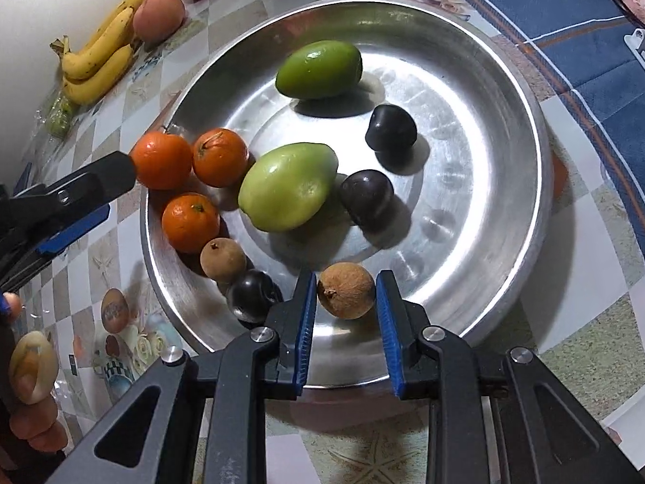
**Which side of the frame should the arm head for if it wants to avoid the steel bowl at (462, 238): left or right?**
left

**Hauling the green fruit at (289, 184) over to the tangerine at (190, 217), which side of the green fruit at (289, 184) is the leading side, right or left?**
left

**After swapping the green fruit at (289, 184) with the tangerine at (190, 217), is the tangerine at (190, 217) on the left or right side of the green fruit at (289, 184), as seen by the camera?**
right

**If fog creeps into the image from the bottom edge, which of the small round brown fruit at (345, 286) or the green fruit at (289, 184) is swallowed first?**
the small round brown fruit

